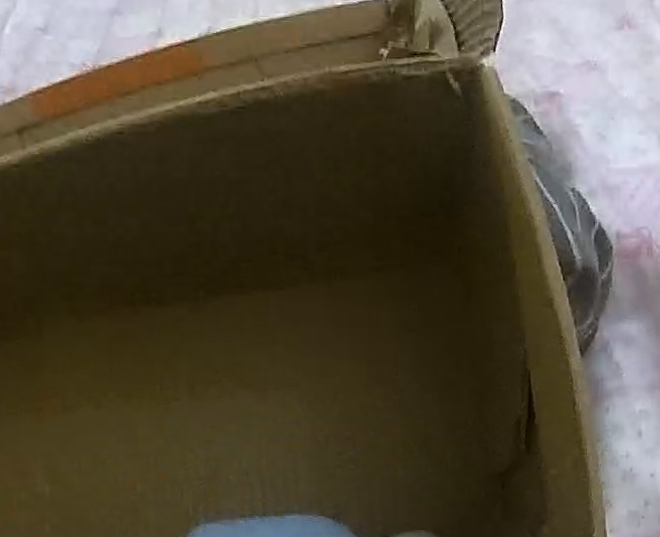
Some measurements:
- How much distance separates the camera from the point at [338, 509], in mm? Answer in JSON.
- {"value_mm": 195}
- is the point at [187, 349] behind the point at [630, 290] depth-wise
Answer in JSON.
- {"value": false}
- For the point at [467, 437] and the point at [488, 163], which is farther from the camera? Answer in JSON.
- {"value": "point at [467, 437]"}
- When you look at this photo, can you tell me which of the two, the point at [143, 507] or the point at [36, 110], is positioned farther away from the camera that took it? Answer in JSON.
- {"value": "point at [36, 110]"}
